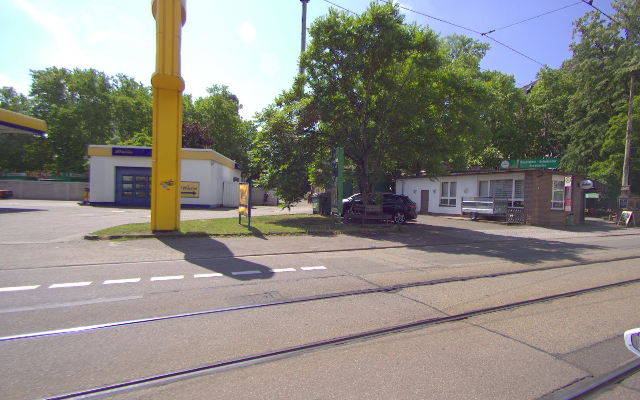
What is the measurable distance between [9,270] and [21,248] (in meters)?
2.44

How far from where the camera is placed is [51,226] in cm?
1201

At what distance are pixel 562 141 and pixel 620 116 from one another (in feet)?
70.2

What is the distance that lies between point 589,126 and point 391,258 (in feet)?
128

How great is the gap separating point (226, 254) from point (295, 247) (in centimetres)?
198

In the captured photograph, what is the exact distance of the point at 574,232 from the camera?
16919 millimetres

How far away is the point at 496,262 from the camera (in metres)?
8.05

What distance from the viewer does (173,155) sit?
10796 millimetres

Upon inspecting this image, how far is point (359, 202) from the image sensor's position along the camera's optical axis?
15713mm

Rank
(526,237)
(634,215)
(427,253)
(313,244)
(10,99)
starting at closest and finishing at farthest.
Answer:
(427,253) → (313,244) → (526,237) → (634,215) → (10,99)

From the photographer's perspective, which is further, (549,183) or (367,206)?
(549,183)

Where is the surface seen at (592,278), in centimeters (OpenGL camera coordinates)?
(547, -147, -664)

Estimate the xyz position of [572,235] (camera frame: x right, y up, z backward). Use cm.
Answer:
(1183, -150, -1550)

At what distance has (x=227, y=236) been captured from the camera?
10619 millimetres

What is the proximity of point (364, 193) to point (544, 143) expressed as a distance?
46203mm

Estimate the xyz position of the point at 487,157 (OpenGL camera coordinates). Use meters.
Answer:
(27.48, 7.26, -54.77)

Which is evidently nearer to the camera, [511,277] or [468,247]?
[511,277]

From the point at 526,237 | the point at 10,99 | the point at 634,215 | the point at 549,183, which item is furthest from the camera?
the point at 10,99

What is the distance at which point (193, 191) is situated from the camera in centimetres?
2585

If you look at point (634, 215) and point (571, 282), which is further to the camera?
point (634, 215)

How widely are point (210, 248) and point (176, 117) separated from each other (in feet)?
15.3

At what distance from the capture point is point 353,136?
16.3 m

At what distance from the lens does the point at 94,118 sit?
143ft
